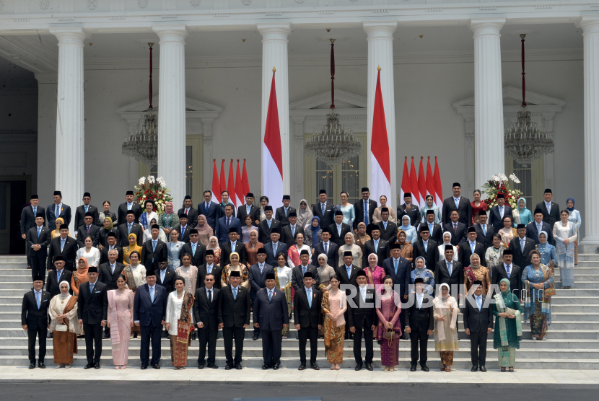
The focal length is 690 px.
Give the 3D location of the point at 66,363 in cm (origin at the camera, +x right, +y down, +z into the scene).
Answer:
(-445, 310, 1319)

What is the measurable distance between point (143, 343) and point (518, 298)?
733 cm

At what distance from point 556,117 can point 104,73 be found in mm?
15880

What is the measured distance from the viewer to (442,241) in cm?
1513

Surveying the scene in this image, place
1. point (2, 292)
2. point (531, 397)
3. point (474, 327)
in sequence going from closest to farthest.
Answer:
point (531, 397) → point (474, 327) → point (2, 292)

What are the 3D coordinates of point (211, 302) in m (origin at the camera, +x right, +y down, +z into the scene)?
(-1.68, 1.94, 13.14)

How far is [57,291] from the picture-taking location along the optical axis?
13.8 m

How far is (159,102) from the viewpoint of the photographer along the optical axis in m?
19.3

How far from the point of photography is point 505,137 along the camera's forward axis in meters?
22.0

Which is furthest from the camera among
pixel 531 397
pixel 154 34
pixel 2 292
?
pixel 154 34

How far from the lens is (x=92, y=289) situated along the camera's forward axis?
13.2 meters

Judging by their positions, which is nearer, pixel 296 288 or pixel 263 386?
pixel 263 386

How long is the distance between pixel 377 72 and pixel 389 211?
509cm

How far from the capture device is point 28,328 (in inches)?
517

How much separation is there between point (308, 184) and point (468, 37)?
23.4ft

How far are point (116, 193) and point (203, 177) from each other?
318cm

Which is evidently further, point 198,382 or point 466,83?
point 466,83

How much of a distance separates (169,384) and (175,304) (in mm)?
1909

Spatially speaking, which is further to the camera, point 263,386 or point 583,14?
point 583,14

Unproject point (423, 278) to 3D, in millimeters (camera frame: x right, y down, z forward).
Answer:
(2409, 1515, 13383)

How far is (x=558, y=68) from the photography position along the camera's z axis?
23.5 m

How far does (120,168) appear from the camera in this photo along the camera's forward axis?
24703 mm

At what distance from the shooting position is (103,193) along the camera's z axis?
24.7 m
